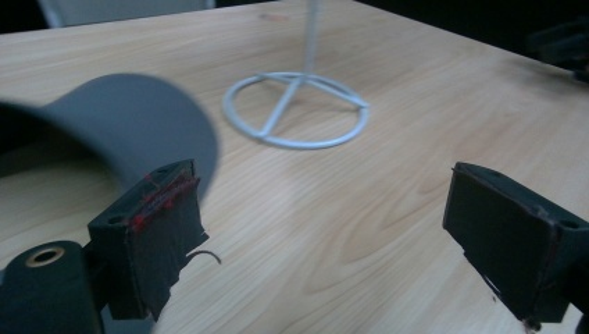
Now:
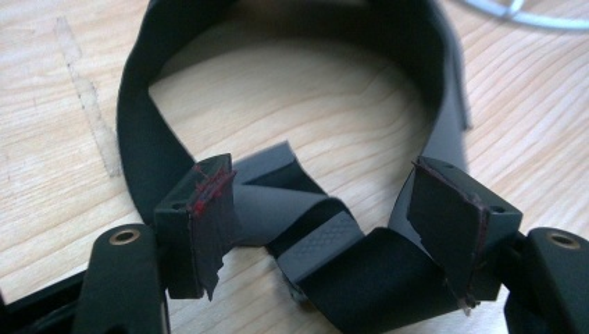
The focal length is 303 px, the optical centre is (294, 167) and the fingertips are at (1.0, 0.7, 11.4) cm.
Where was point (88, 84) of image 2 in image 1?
out of view
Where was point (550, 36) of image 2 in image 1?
[290, 153]
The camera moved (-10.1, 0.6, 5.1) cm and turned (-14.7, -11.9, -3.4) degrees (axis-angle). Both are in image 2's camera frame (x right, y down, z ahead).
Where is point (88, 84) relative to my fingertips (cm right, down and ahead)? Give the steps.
Same point in image 1: out of view, so can't triangulate
Depth: about 16.5 cm
Right of the camera: about -11.4 cm
Down from the camera: about -4.6 cm
Offset = (right, down, depth) - fingertips = (-11.4, -4.6, 16.5) - (1.0, 0.7, 11.4) = (-12.4, -5.3, 5.1) cm
Between the fingers? no
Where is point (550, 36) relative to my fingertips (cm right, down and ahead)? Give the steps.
Same point in image 1: (290, 153)
Lens distortion: small
With the camera's turn undone = (290, 153) rotated by (14.7, 11.9, 3.4) degrees = (359, 73)
Shift in x = 359 - 550 = -191 px
Pixels from centre = 359 - 294 = 65 px
Depth = (focal length * move right - pixels from centre * move ahead) / shift = (303 * (-10.1) - 65 * 5.1) / (-191) = (-3060.3 - 331.5) / (-191) = -3391.8 / (-191) = 17.8 cm
Right of the camera: about 15.2 cm
Down from the camera: about -7.7 cm
Offset = (right, down, depth) - fingertips = (15.2, -7.7, 17.8) - (1.0, 0.7, 11.4) = (14.2, -8.4, 6.4) cm
Between the fingers? no
